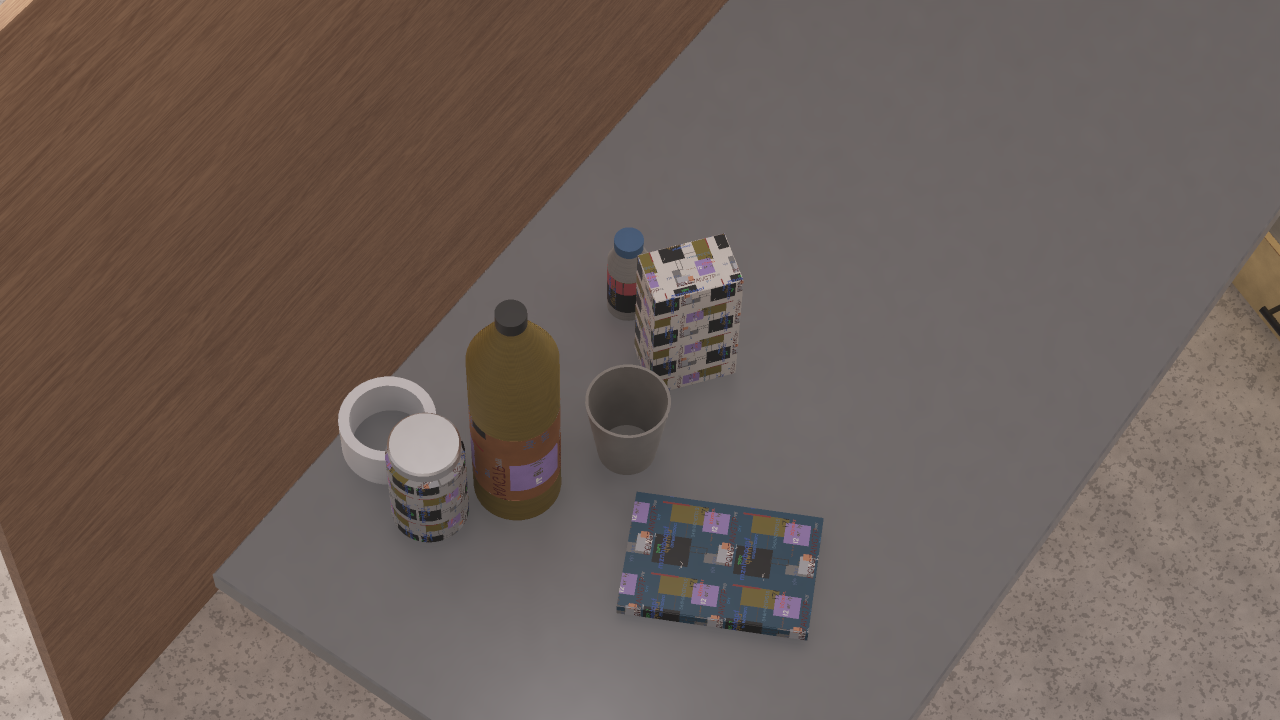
the book at pixel 720,566 depth value - 2.7 m
farther object (the box at pixel 688,311 | point 1193,384) - Point 1193,384
distance from camera to point 631,319 - 2.9 m
point 422,411 z distance from camera - 2.8 m
dist point 631,319 to the bottle at pixel 514,414 - 0.3 m
distance from camera to the bottle at pixel 514,414 - 2.6 m
larger camera distance point 310,449 or point 749,593 - Point 310,449
